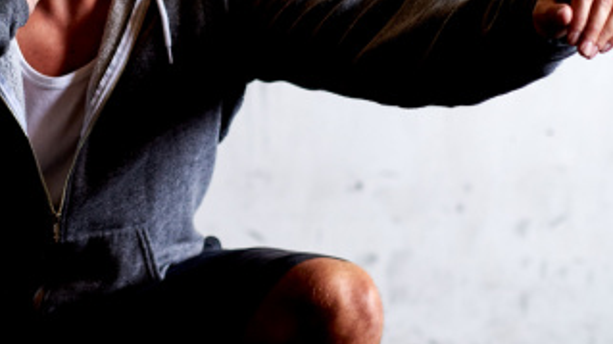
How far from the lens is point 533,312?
3.45 metres

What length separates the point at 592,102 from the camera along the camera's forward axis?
3368mm

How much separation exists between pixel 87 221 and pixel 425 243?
1.48 metres

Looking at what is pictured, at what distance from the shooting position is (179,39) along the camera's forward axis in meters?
2.13

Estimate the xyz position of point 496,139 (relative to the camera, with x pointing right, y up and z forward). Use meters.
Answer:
(0.45, 0.08, 3.40)

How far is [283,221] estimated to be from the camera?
3.48 meters

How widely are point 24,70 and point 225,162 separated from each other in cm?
135

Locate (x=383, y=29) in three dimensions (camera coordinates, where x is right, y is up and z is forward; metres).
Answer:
(0.10, 0.19, 1.92)

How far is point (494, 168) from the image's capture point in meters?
3.41

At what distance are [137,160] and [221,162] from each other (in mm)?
1338

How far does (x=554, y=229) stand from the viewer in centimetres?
342

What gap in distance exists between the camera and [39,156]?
7.01ft

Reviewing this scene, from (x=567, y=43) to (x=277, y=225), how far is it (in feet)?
6.17

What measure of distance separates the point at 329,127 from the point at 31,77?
138 cm

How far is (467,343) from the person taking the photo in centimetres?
347

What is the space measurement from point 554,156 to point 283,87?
25.8 inches

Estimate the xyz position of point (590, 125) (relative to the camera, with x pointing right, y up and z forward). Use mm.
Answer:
(663, 107, 3375)

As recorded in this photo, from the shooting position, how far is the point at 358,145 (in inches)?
135
